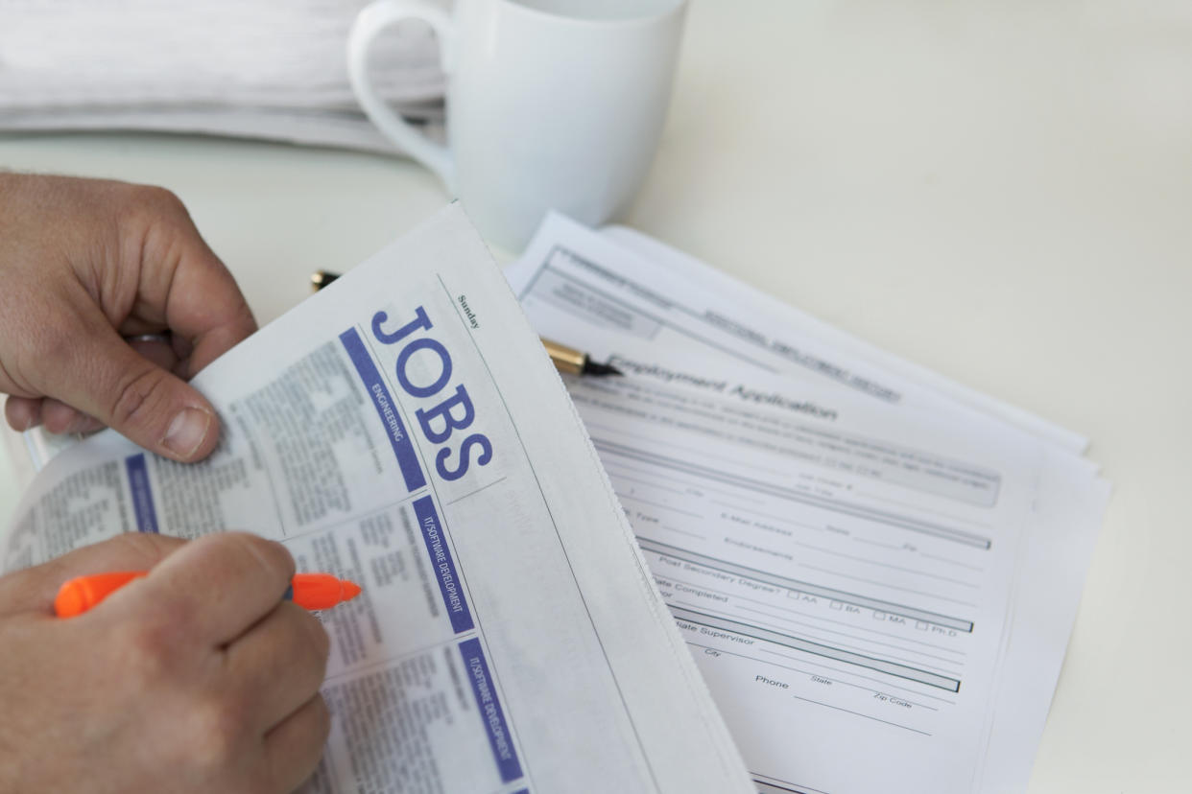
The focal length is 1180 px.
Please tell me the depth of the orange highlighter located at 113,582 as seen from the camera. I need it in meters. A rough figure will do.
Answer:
~0.47 m.
